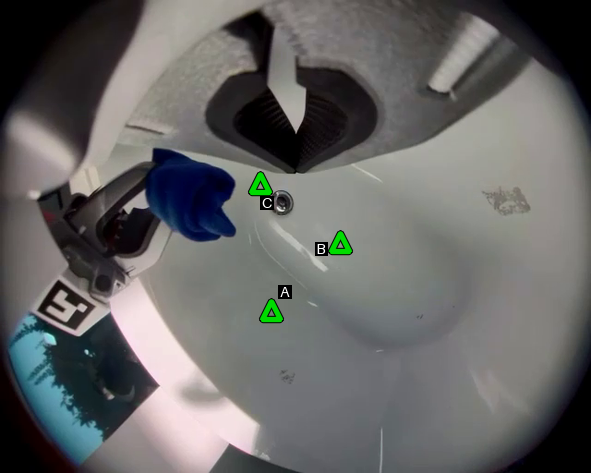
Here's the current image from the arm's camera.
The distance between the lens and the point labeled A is 13.5 inches.
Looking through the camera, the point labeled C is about 14.4 inches away.
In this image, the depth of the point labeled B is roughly 13.5 inches.
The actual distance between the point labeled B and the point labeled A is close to 10.0 inches.
